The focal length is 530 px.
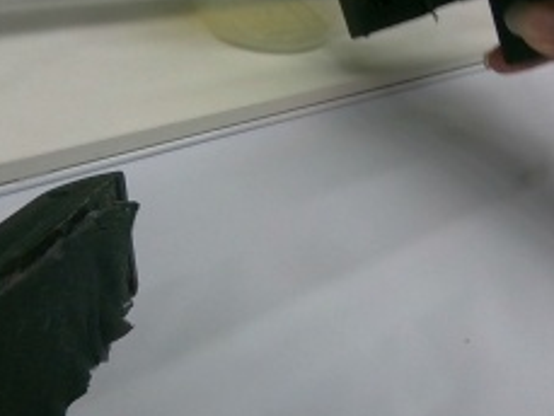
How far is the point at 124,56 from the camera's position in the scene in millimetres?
237

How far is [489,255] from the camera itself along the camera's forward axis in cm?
20.6

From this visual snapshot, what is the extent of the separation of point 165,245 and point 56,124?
0.203ft

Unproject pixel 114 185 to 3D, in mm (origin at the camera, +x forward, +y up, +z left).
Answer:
(87, 4, 25)

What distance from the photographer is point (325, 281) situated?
7.38 inches

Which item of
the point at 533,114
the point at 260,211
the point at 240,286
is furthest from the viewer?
the point at 533,114

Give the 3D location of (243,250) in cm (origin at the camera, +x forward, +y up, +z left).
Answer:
(19.2, -1.5, 1.1)

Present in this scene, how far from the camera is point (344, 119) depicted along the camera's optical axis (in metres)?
0.26

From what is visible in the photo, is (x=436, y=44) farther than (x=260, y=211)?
Yes

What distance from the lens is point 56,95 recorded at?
212mm

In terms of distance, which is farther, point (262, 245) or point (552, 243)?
point (552, 243)

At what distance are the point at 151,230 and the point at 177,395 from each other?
6.1cm

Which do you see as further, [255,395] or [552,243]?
[552,243]

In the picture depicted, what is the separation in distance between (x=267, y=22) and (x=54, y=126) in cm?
10.8

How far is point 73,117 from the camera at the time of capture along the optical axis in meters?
0.21

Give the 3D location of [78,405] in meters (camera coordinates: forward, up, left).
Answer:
(0.149, -0.052, 0.052)

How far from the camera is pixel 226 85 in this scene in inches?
9.24

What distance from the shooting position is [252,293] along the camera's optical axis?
0.590 feet

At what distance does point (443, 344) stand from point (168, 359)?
89mm

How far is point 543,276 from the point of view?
0.663ft

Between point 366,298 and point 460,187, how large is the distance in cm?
8.3

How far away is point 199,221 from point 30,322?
13.3 cm

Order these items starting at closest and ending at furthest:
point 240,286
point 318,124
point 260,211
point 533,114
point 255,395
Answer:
point 255,395 → point 240,286 → point 260,211 → point 318,124 → point 533,114
